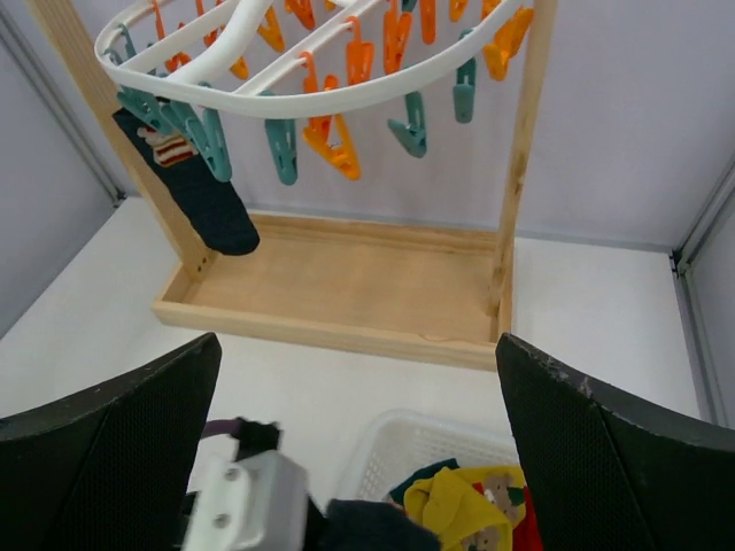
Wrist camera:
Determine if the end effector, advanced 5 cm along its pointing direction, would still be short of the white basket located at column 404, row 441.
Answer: Yes.
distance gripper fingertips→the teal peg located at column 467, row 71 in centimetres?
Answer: 28.2 cm.
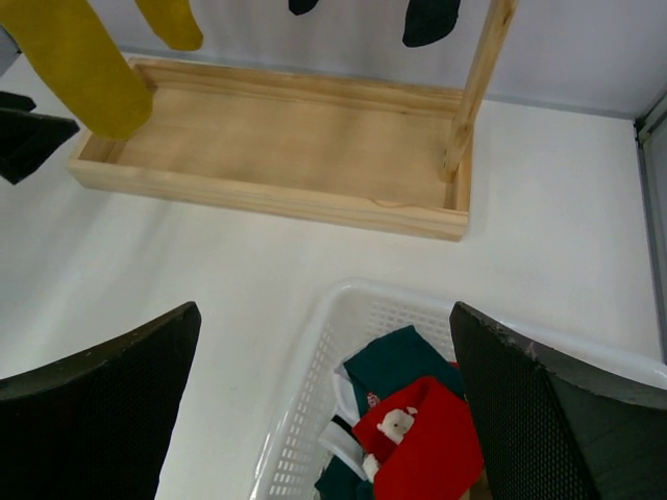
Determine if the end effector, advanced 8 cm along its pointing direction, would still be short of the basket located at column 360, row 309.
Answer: Yes.
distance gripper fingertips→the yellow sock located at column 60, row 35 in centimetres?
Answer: 37.3 cm.
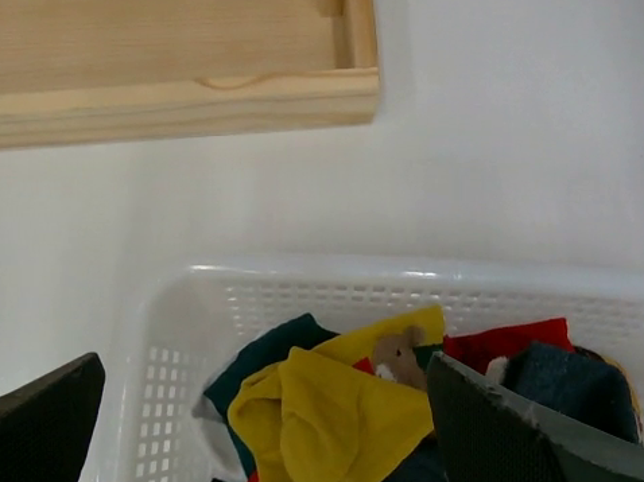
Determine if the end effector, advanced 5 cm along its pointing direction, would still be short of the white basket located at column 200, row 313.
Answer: Yes.
